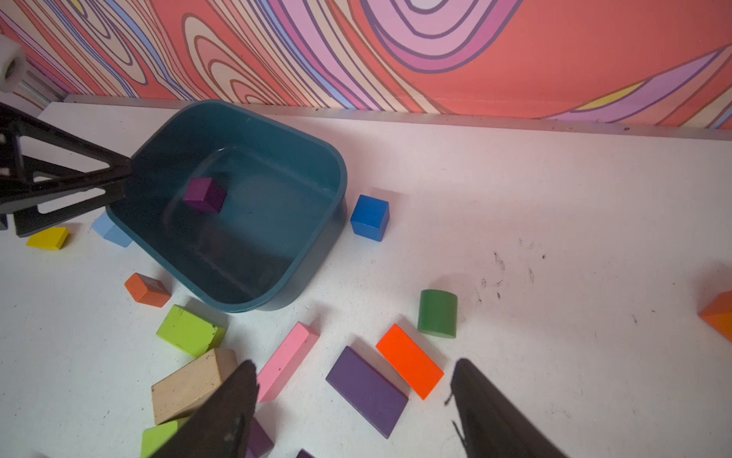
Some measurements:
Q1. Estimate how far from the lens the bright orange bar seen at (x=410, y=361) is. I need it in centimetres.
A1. It's 20.7 centimetres away.

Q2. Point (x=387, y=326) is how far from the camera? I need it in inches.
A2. The camera is 9.2 inches from point (x=387, y=326).

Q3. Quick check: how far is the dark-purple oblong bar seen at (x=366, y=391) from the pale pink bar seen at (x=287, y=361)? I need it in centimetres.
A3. 6.8 centimetres

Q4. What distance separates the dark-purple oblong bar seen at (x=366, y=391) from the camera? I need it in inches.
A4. It's 8.1 inches away.

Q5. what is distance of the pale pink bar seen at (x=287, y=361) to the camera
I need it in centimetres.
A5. The depth is 21.0 centimetres.

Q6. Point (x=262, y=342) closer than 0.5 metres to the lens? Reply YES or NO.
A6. YES

